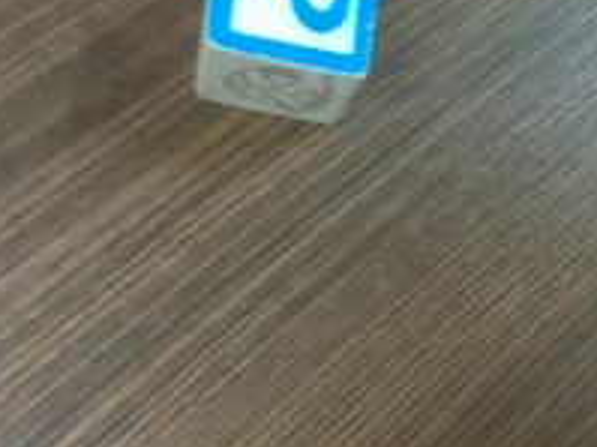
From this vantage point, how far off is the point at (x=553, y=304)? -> The camera is separated from the point at (x=553, y=304) by 21.8 centimeters.
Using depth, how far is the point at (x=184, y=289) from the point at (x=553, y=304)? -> The 3D distance between the point at (x=184, y=289) and the point at (x=553, y=304) comes to 8.0 centimeters.
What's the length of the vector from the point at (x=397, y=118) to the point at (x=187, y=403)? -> The 3D distance between the point at (x=397, y=118) and the point at (x=187, y=403) comes to 7.6 centimeters.
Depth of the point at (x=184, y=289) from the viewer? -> The distance between the lens and the point at (x=184, y=289) is 20.7 centimeters.
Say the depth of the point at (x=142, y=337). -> The range from the camera to the point at (x=142, y=337) is 20.4 centimeters.
